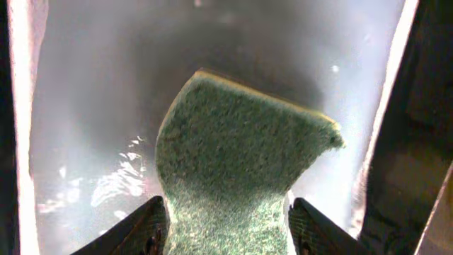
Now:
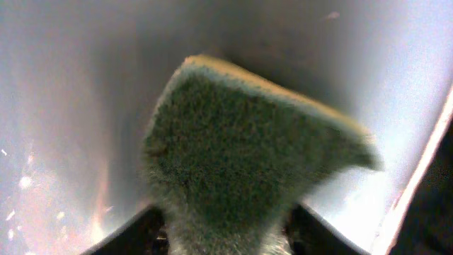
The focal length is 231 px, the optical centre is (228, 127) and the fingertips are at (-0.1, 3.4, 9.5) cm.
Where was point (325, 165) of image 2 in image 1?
[297, 147]
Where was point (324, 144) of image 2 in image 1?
[292, 129]
